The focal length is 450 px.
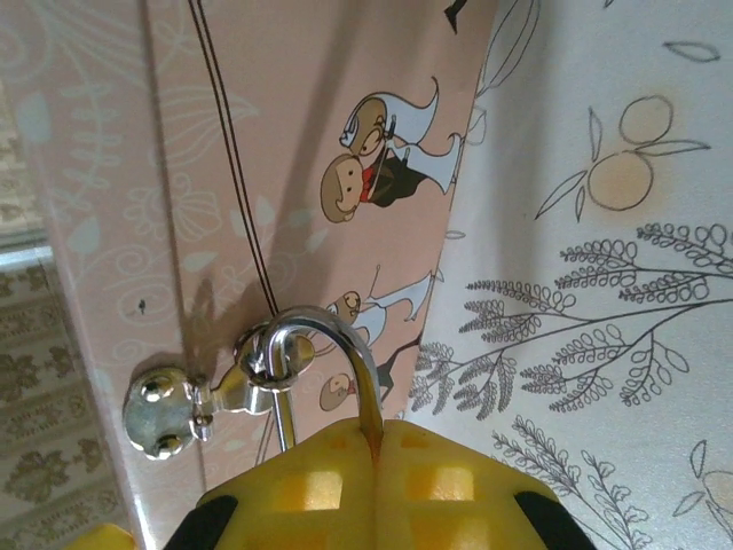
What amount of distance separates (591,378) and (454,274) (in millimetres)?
42

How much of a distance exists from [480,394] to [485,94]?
0.256 ft

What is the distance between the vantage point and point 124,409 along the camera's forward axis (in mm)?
83

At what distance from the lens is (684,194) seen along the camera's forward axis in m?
0.075

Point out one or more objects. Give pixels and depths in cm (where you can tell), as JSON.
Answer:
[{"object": "padlock", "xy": [312, 317]}, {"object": "small shiny hasp", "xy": [160, 413], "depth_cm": 8.7}]

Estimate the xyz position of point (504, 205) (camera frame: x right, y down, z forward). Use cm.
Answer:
(3.1, -1.6, 10.3)

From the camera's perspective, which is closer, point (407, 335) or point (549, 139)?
point (549, 139)

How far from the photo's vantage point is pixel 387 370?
13.7 centimetres

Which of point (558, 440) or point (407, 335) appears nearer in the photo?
point (558, 440)

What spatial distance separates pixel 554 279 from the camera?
98 millimetres

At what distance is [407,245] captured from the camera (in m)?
0.113

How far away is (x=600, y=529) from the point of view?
104 mm

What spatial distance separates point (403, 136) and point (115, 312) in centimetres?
6.5

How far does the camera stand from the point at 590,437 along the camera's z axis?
0.100 m

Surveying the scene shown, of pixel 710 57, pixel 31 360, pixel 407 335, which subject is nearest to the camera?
pixel 710 57

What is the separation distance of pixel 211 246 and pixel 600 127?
7.5cm

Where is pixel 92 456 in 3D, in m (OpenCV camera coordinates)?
(-0.399, 0.261, 0.635)

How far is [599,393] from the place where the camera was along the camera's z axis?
0.096m
